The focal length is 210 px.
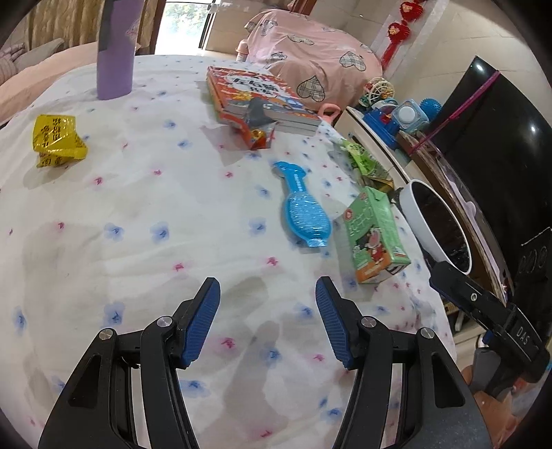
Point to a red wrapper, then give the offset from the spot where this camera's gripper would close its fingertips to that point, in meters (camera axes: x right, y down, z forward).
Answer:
(259,133), offset (-0.006, -0.134, 0.080)

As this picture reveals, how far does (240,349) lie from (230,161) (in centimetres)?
17.7

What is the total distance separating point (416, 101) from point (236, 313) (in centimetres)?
169.6

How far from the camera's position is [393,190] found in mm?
246

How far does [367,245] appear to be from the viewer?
18.0 centimetres

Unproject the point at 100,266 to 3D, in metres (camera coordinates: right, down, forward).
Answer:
(-0.115, 0.028, 0.115)

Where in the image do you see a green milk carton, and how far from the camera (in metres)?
(374, 235), 0.174 metres

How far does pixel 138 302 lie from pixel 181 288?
32 mm

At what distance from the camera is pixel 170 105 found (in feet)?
0.787

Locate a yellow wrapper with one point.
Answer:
[57, 139]

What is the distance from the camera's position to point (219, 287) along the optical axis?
4.70 inches

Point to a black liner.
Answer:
(441, 224)

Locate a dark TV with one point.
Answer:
[500, 145]

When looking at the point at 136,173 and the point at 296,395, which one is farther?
the point at 136,173

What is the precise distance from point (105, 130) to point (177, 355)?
9.93 inches

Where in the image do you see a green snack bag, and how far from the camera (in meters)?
[365, 162], 0.288 meters

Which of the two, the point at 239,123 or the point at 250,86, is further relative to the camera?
the point at 250,86

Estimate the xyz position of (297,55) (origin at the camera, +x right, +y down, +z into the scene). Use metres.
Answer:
(0.225, -1.185, 1.101)

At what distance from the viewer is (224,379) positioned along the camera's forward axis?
10.5cm

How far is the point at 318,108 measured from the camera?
1296 millimetres

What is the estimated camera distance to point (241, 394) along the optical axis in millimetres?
102

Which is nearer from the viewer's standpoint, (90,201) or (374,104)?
(90,201)

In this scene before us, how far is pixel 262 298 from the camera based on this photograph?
145 mm
